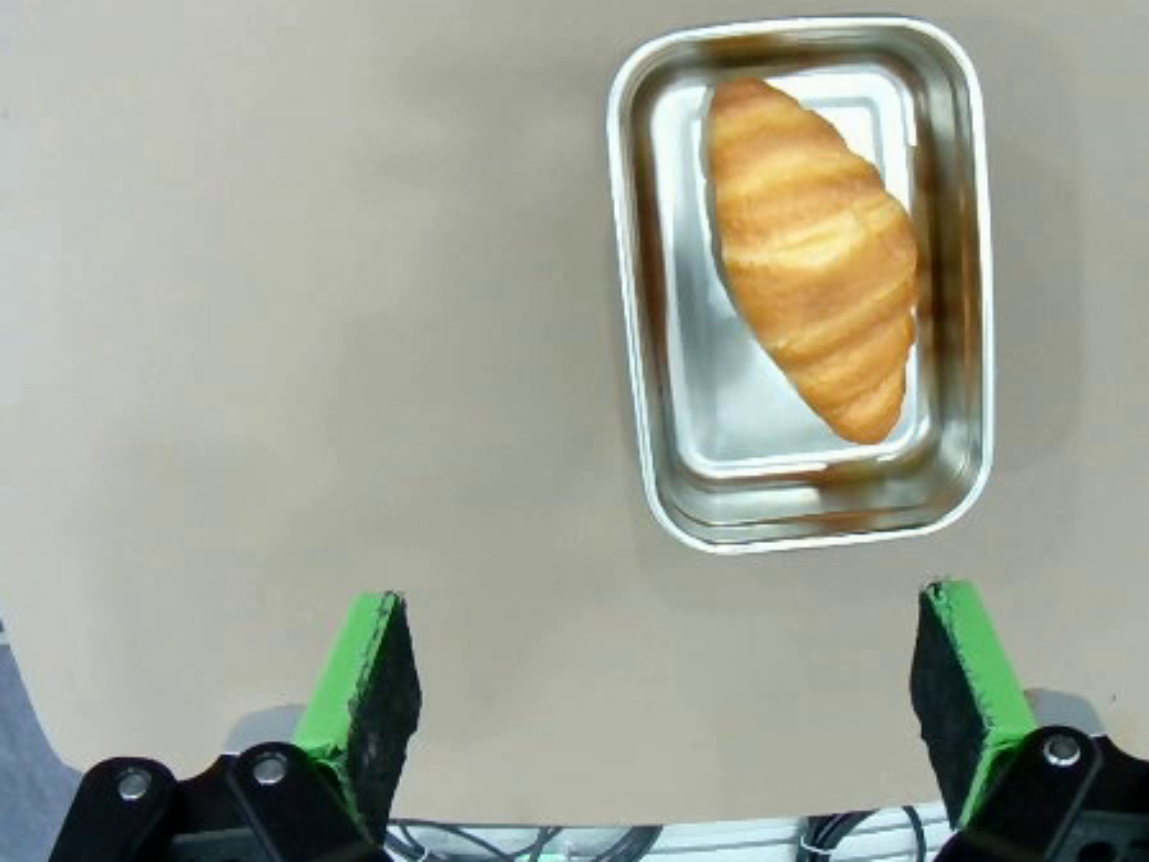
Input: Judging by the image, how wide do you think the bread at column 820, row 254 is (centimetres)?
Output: Around 6.9 cm, I'd say.
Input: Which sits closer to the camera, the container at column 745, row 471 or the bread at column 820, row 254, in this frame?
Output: The bread is closer to the camera.
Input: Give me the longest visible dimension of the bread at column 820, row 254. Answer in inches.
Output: around 5.1 in
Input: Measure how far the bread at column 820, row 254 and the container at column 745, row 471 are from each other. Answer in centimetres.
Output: Around 11.1 cm.
